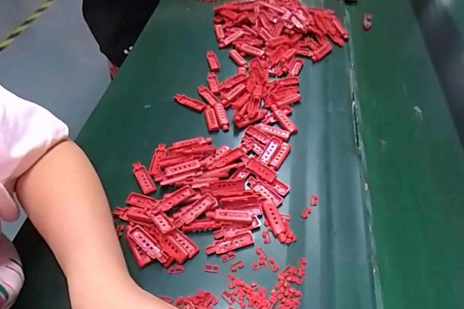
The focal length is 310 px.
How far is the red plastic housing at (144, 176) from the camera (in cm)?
39.5
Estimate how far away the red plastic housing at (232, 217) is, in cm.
36.0
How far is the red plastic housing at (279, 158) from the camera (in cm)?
41.7
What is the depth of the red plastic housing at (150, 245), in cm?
33.8
